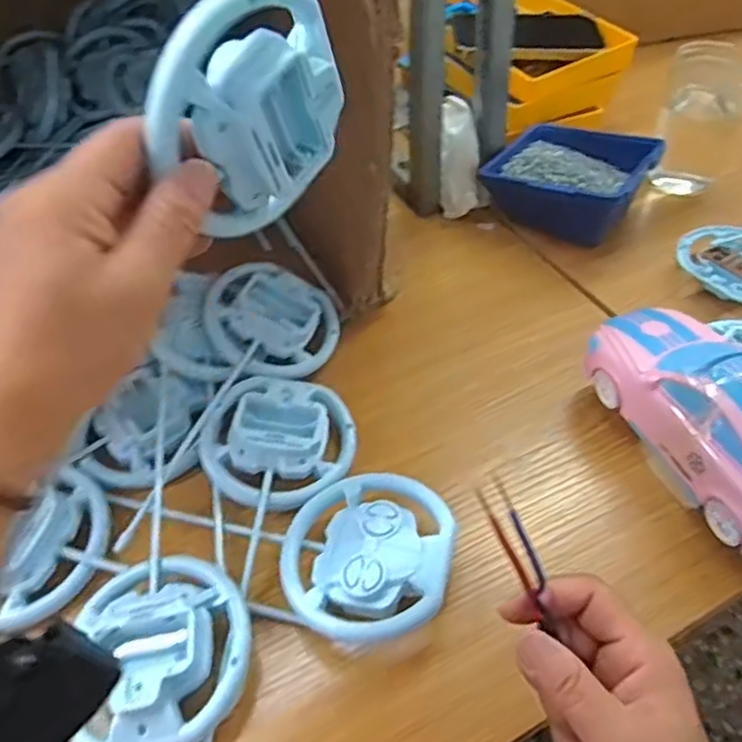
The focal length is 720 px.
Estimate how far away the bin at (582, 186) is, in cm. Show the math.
Edges: (479, 171), (638, 193)
Real size ≈ 15.2 cm
Size in the image = √((638 − 479)² + (193 − 171)²) = 161 px
Depth = focal length × real size / size in the image = 720 × 15.2 / 161 = 68.0 cm
